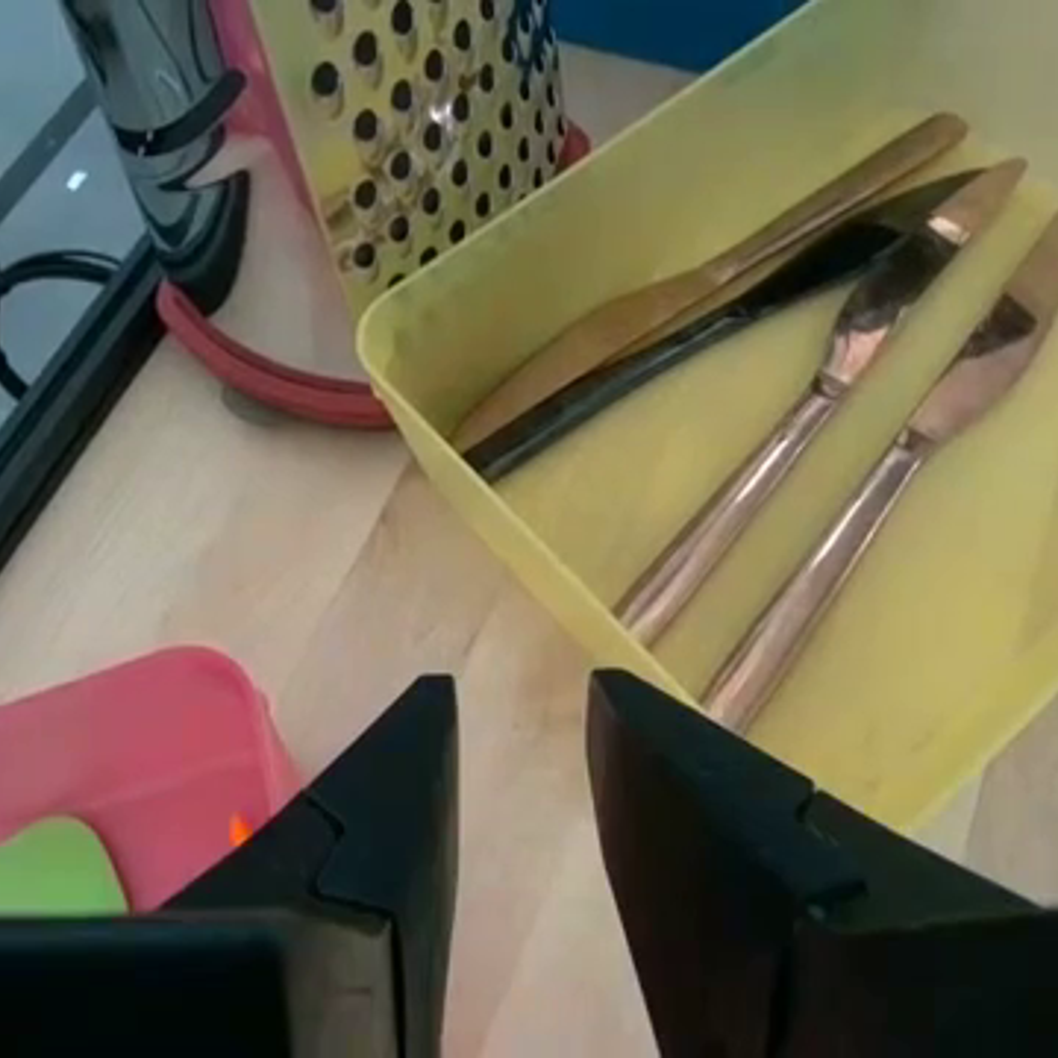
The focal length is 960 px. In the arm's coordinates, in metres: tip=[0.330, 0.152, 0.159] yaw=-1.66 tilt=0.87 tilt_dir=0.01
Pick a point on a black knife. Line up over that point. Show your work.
Black knife: at (648, 357)
Going straight down, the gripper lands at: (546, 915)
Offset right in the image: about 0.047 m
Offset up in the image: about 0.173 m
Image right, in the arm's axes = (cos(yaw), sin(yaw)) = (cos(-1.66), sin(-1.66)) = (-0.089, -0.996)
Image up, in the arm's axes = (-sin(yaw), cos(yaw)) = (0.996, -0.089)
Move = offset right * image right + offset up * image up = 0.047 * (-0.089, -0.996) + 0.173 * (0.996, -0.089) = (0.168, -0.062) m
Goal = tip + move = (0.330, 0.152) + (0.168, -0.062) = (0.498, 0.090) m
Length of the move = sqrt(0.168^2 + (-0.062)^2) = 0.179 m
Lined up to begin with (within 0.02 m)? 0.179 >= 0.02, so no
